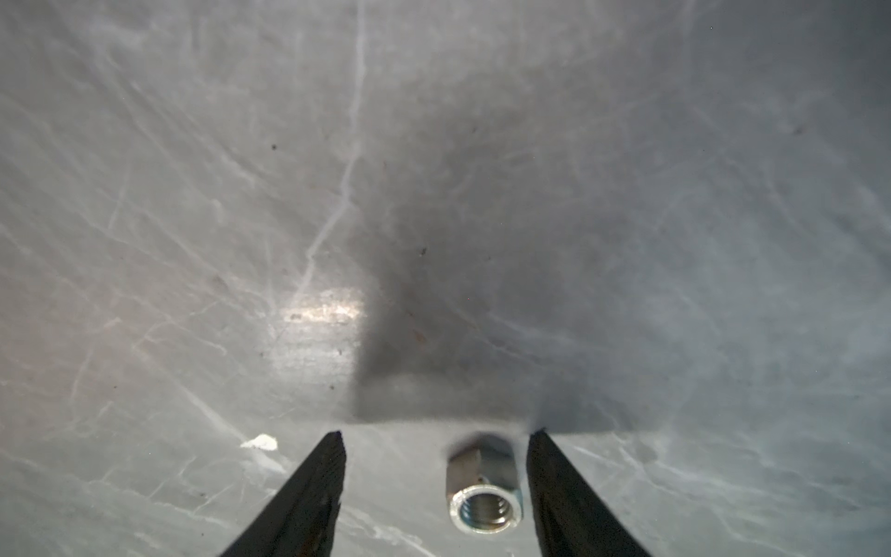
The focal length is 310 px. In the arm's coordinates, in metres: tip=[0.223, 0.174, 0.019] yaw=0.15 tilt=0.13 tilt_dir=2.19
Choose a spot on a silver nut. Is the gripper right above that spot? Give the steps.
Silver nut: at (485, 487)
Where the gripper would land: (440, 425)
Offset right in the image ≈ 0.014 m
Offset up in the image ≈ -0.011 m
Image right, in the arm's axes = (cos(yaw), sin(yaw)) = (cos(0.15), sin(0.15)) = (0.989, 0.149)
Image up, in the arm's axes = (-sin(yaw), cos(yaw)) = (-0.149, 0.989)
Move = offset right × image right + offset up × image up = 0.014 × (0.989, 0.149) + (-0.011) × (-0.149, 0.989) = (0.015, -0.009) m
Target = tip + move = (0.223, 0.174) + (0.015, -0.009) = (0.238, 0.165) m
Distance to move = √(0.015² + (-0.009)²) = 0.017 m
Lined up (within 0.02 m)? 0.017 < 0.02, so yes
